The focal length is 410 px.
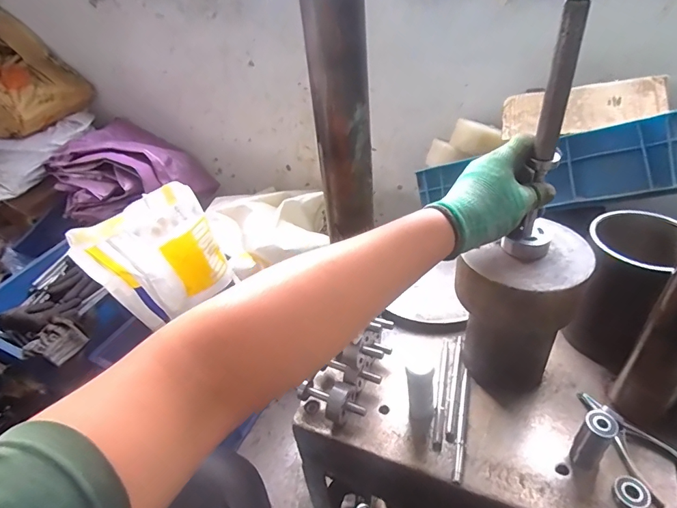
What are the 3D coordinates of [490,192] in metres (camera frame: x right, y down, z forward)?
(0.145, -0.058, 0.392)

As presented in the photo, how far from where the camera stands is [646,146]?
0.62 metres

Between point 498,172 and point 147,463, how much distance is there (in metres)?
0.37

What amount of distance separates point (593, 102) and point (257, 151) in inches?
35.10

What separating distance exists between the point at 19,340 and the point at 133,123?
2.447 ft

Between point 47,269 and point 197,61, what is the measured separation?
672 millimetres

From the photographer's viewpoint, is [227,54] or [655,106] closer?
[655,106]

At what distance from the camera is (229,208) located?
3.852 ft

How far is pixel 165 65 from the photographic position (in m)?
1.18

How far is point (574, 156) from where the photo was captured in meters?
0.67

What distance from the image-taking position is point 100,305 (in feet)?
2.98

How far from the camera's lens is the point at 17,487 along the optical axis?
207mm

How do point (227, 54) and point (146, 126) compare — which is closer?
point (227, 54)

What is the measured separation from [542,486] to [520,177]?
358mm

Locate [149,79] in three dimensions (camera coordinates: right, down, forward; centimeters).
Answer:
(-58.0, -53.6, 127.1)

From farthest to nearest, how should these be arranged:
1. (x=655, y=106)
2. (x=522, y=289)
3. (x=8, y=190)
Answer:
(x=8, y=190) > (x=655, y=106) > (x=522, y=289)

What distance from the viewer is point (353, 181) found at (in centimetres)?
50.1

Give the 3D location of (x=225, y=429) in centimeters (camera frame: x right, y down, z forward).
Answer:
(-8.1, 12.7, 30.0)

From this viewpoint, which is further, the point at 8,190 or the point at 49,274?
the point at 8,190

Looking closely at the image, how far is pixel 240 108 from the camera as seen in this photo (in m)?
1.18

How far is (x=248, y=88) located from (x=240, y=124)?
11.4 cm

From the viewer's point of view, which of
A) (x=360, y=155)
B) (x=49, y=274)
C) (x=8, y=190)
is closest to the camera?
(x=360, y=155)

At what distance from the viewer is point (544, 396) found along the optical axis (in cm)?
56.8
